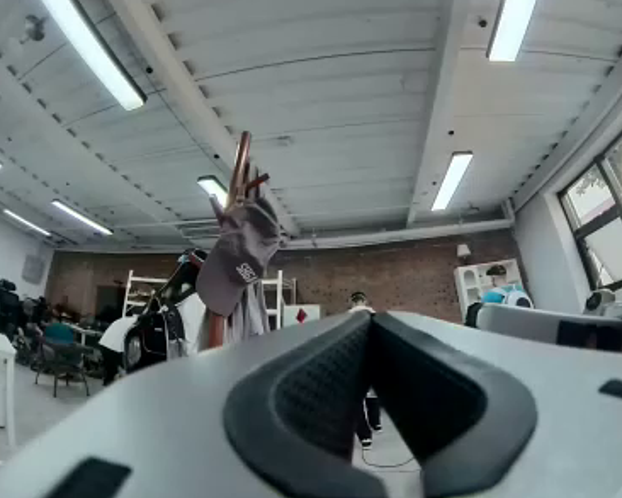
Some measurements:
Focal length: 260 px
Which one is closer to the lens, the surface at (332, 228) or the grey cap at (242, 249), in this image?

the grey cap at (242, 249)

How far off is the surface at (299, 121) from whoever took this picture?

6.7 feet

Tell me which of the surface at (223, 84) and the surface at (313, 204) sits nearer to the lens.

the surface at (223, 84)

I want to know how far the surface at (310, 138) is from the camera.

7.4 feet

